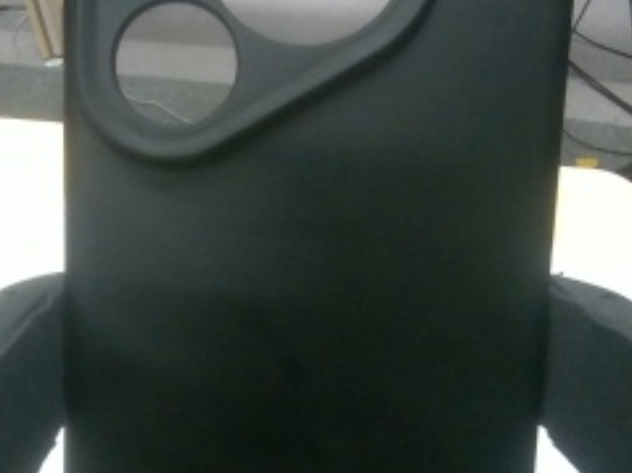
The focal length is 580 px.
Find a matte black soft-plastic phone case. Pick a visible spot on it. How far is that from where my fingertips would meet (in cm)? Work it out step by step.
Where the fingertips would meet: pixel (293, 295), depth ≈ 11.2 cm
Matte black soft-plastic phone case: pixel (308, 236), depth ≈ 7.8 cm
Ahead = object depth - fingertip depth = 7.8 - 11.2 = -3.4 cm
Right of the fingertips ≈ -0.1 cm
Down from the fingertips ≈ -1.0 cm
Distance = sqrt(ahead^2 + right^2 + down^2) = sqrt((-3.4)^2 + (-0.1)^2 + (-1.0)^2) = 3.5 cm
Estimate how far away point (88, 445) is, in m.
0.084
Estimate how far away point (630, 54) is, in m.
1.647
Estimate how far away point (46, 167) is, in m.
0.389
